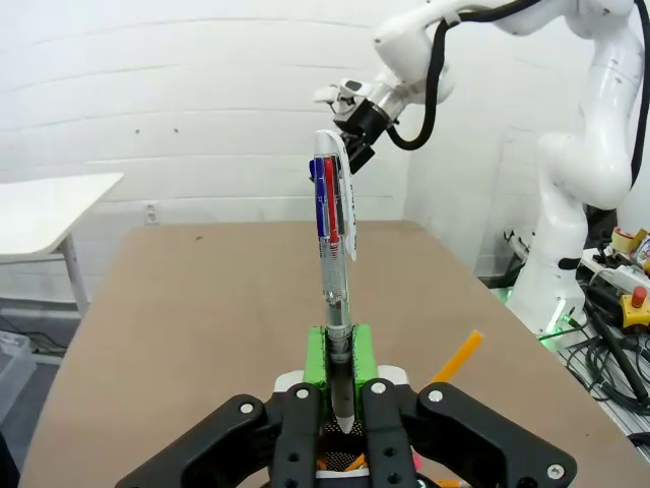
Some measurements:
does pixel <294, 75> sit closer to the lens than pixel <439, 166> does
Return JSON.

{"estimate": true}

how far apart pixel <616, 306> and pixel <262, 462>
I need it in centimetres. Return JSON.

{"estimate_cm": 94.0}

Estimate the distance from the camera to pixel <262, 462>. I need it in centimetres. Return JSON.

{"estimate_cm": 9.9}

Next: pixel <628, 253> or pixel <344, 324>, which is closer to the camera? Return JSON.

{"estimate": "pixel <344, 324>"}

